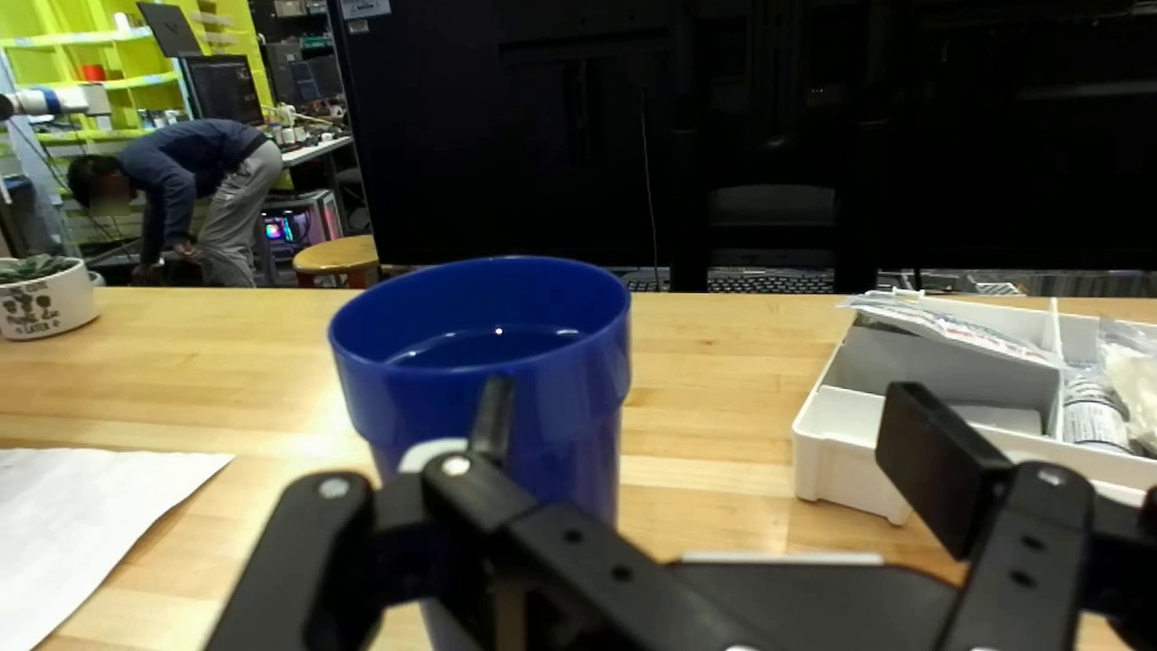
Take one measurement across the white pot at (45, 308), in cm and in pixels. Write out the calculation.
Physical size ~ 5.6 cm
Opposite edges: (37, 278), (55, 334)
Apparent size = sqrt((55 - 37)**2 + (334 - 278)**2) = 59 px
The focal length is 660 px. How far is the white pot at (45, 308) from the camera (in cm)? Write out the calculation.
Depth = focal length * physical size / apparent size = 660 * 5.6 / 59 = 62.6 cm
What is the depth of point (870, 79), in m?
0.968
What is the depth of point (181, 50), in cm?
450.5
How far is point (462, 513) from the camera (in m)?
0.101
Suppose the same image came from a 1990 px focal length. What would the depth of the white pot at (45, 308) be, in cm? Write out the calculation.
Depth = focal length * physical size / apparent size = 1990 * 5.6 / 59 = 188.9 cm
